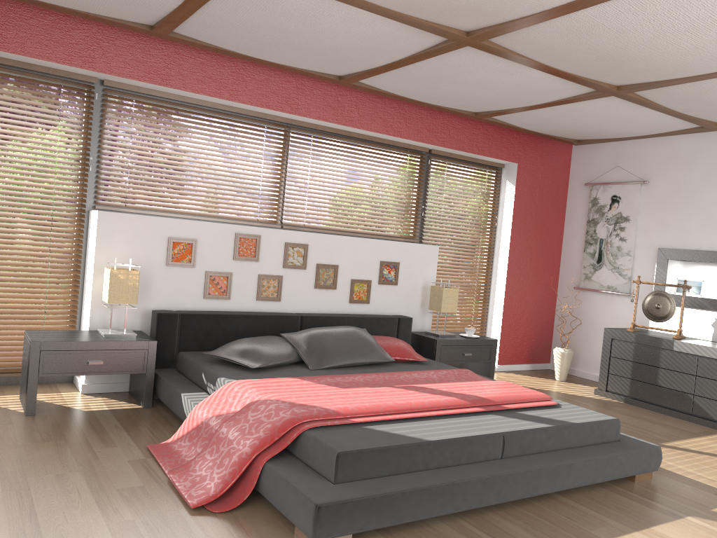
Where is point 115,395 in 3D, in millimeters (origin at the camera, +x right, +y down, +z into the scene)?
(-1599, 833, 4093)

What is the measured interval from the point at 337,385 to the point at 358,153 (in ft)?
8.35

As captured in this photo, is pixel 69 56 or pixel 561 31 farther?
pixel 69 56

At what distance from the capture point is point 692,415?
4.86 metres

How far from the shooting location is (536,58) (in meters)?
3.79

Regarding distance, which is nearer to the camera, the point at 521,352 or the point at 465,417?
the point at 465,417

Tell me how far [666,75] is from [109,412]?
3970 mm

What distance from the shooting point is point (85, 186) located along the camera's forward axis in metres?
4.23

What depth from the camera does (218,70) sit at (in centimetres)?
449

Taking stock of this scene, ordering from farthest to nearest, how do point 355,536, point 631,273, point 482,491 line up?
point 631,273 > point 482,491 > point 355,536

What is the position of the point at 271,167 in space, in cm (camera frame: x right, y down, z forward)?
(-71, -83, 503)

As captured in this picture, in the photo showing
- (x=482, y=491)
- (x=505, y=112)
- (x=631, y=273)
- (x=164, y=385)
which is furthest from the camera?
(x=631, y=273)

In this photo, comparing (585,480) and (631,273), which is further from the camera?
(631,273)

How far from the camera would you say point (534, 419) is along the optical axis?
3251 millimetres

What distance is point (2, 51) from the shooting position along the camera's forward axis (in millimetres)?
3761

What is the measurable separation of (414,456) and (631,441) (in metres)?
1.51

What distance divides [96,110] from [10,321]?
5.00 ft

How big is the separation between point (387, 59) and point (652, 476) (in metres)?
2.97

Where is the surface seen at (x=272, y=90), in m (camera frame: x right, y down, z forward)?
(-0.66, -1.36, 4.73)

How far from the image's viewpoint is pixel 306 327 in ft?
15.5

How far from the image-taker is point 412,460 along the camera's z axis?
8.66 feet

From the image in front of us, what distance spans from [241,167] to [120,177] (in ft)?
2.96

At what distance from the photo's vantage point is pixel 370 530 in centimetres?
248
